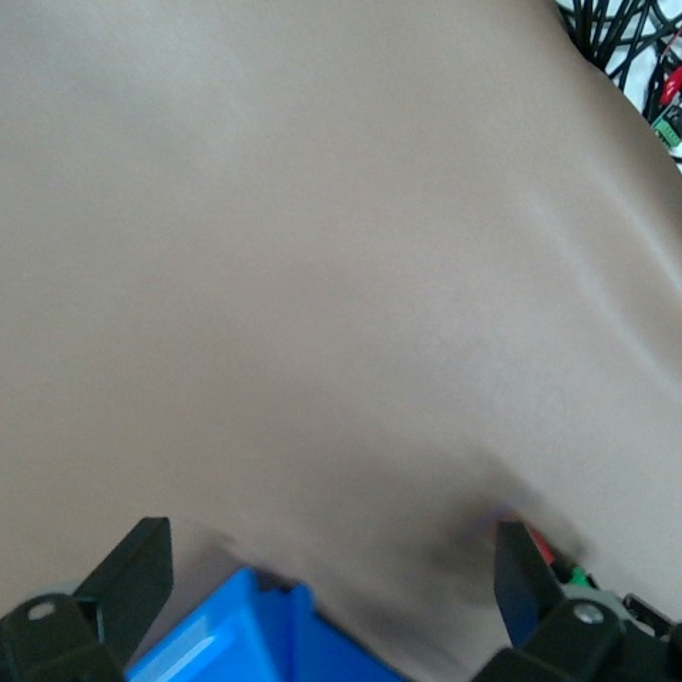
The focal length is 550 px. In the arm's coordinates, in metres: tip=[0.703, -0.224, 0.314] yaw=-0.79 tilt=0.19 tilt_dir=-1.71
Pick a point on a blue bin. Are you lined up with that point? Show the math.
Blue bin: at (249, 632)
Going straight down, the gripper lands at: (315, 336)
Offset right in the image: about -0.062 m
Offset up in the image: about -0.215 m
Image right, in the arm's axes = (cos(yaw), sin(yaw)) = (cos(-0.79), sin(-0.79)) = (0.704, -0.710)
Image up, in the arm's axes = (-sin(yaw), cos(yaw)) = (0.710, 0.704)
Move = offset right * image right + offset up * image up = -0.062 * (0.704, -0.710) + (-0.215) * (0.710, 0.704) = (-0.196, -0.107) m
Goal = tip + move = (0.703, -0.224) + (-0.196, -0.107) = (0.507, -0.331) m
Length of the move = sqrt((-0.196)^2 + (-0.107)^2) = 0.223 m
Lined up (within 0.02 m)? 0.223 >= 0.02, so no
